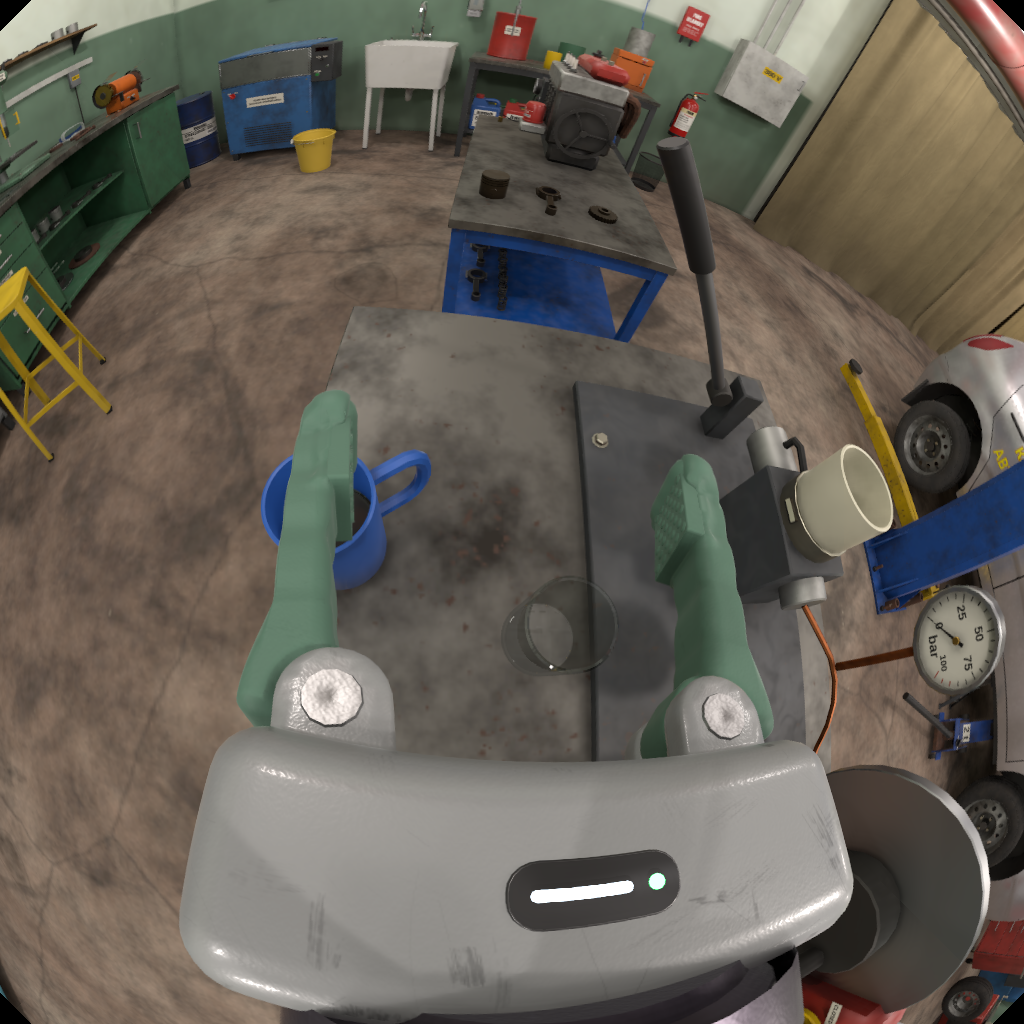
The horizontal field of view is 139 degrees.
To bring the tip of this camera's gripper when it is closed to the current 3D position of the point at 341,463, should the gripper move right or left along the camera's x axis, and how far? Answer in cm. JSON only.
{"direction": "left", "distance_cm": 4.2}

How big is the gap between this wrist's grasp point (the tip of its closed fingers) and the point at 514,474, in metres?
0.273

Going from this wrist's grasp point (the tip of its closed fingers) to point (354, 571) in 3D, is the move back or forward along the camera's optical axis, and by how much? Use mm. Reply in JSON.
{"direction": "forward", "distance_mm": 160}

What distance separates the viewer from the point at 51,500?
91.2cm

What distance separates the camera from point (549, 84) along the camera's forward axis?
42.64 inches

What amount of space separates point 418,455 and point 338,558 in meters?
0.094

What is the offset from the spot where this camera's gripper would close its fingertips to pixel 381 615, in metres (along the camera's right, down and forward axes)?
(-0.109, 0.103, 0.196)

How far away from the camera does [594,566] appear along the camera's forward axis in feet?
1.213

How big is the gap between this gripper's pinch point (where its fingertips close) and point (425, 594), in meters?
0.240

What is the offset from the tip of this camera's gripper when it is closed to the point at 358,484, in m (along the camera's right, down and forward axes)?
(-0.119, -0.003, 0.174)

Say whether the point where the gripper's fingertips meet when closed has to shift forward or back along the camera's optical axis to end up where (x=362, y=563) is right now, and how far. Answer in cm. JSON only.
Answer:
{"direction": "forward", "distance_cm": 15.8}

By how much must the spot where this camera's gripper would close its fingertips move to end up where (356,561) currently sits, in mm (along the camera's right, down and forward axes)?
(-110, 52, 145)

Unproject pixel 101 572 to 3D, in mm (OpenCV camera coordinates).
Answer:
(-1329, 196, 901)

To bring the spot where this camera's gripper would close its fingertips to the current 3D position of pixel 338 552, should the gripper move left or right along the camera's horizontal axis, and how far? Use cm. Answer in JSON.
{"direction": "left", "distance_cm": 10.9}

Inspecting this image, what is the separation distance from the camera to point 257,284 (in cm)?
145.7

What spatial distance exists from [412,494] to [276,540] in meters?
0.129

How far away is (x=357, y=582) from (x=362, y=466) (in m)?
0.103

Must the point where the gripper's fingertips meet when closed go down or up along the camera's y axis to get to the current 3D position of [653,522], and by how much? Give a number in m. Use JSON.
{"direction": "down", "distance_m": 0.022}

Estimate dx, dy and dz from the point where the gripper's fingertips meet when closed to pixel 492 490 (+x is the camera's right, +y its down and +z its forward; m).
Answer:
(-0.020, -0.002, 0.261)

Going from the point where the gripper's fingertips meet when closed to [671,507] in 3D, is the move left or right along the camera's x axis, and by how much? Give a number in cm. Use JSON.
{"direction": "right", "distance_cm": 4.8}
